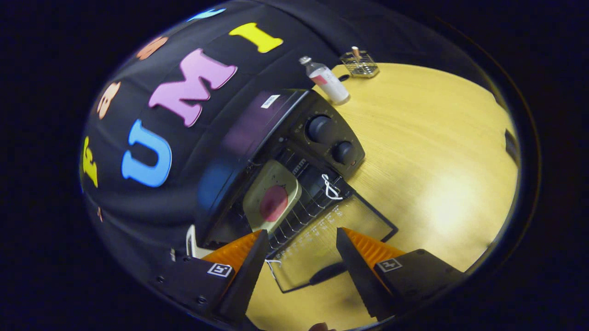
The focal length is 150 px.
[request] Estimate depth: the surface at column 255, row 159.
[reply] 15.8 cm
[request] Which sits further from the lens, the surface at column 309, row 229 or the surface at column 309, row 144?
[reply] the surface at column 309, row 229
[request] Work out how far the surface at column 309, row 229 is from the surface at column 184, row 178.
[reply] 68.7 cm
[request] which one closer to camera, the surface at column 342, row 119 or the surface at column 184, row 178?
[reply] the surface at column 342, row 119
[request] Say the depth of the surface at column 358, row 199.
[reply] 26.0 cm
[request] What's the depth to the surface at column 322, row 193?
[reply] 25.7 cm
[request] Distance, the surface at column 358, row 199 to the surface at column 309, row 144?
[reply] 15.9 cm
